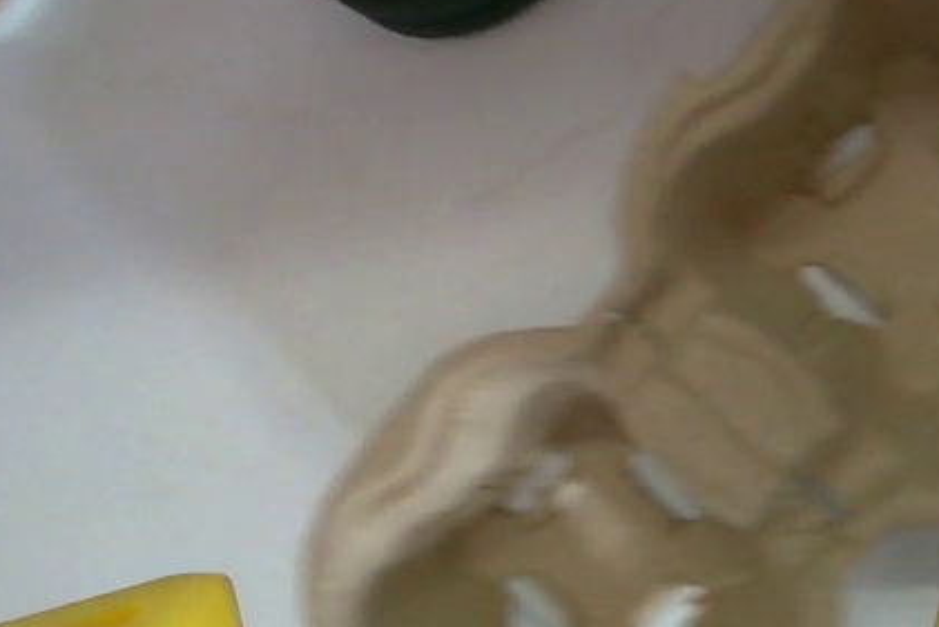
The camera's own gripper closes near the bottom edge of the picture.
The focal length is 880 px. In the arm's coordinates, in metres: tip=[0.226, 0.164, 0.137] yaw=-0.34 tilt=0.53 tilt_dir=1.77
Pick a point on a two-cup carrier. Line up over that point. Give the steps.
Two-cup carrier: pixel (806, 375)
Going straight down, the gripper lands at: (706, 474)
Gap right in the image: about 0.019 m
Gap up in the image: about 0.019 m
Image right, in the arm's axes = (cos(yaw), sin(yaw)) = (cos(-0.34), sin(-0.34)) = (0.943, -0.333)
Image up, in the arm's axes = (-sin(yaw), cos(yaw)) = (0.333, 0.943)
Move = gap right * image right + gap up * image up = 0.019 * (0.943, -0.333) + 0.019 * (0.333, 0.943) = (0.024, 0.012) m
New position = tip + move = (0.226, 0.164) + (0.024, 0.012) = (0.250, 0.176) m
Length of the move = sqrt(0.024^2 + 0.012^2) = 0.027 m
Lined up before the move (within 0.02 m)? 0.027 >= 0.02, so no
